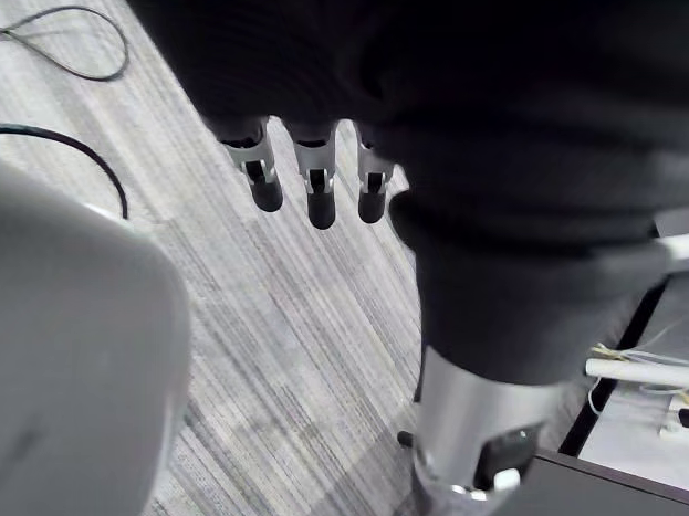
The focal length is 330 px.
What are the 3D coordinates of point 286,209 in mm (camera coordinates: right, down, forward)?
(-118, -100, 695)

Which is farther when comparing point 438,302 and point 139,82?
point 139,82

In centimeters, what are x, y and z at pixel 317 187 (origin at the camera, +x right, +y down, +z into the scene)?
(-1.3, -3.5, 16.9)

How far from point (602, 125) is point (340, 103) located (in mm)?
49

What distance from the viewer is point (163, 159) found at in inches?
23.69

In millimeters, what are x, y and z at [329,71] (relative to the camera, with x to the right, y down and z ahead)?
(-3, -39, 70)

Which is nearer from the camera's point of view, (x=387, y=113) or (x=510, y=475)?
(x=387, y=113)

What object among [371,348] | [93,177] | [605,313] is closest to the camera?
[605,313]

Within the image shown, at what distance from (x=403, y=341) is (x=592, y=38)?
818 mm

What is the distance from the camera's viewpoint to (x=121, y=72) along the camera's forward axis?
0.596 metres

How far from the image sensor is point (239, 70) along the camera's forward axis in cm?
7.8

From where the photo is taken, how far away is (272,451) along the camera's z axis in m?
0.643

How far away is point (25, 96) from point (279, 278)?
1.597ft

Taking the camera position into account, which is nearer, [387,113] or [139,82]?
[387,113]

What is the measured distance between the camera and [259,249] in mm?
661

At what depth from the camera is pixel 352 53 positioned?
0.208ft

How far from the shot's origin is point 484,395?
79 mm

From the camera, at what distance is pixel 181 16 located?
69 millimetres

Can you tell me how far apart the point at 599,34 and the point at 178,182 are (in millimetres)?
662

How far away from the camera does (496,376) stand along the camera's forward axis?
0.249 ft

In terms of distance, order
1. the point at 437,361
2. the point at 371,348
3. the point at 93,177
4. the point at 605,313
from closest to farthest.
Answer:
the point at 605,313, the point at 437,361, the point at 93,177, the point at 371,348

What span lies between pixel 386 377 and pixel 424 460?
0.722 metres

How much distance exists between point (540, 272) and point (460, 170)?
0.025 m
